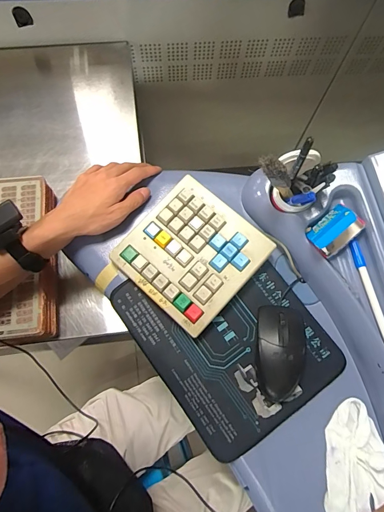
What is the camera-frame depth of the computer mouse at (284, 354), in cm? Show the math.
Edges: (278, 305), (278, 403)
Actual span parallel to the image plane: about 11.7 cm
Span in pixels = 403 - 305 = 98 px
Focal length: about 340 px
Distance = focal length * actual span / span in pixels = 340 * 11.7 / 98 = 40.6 cm
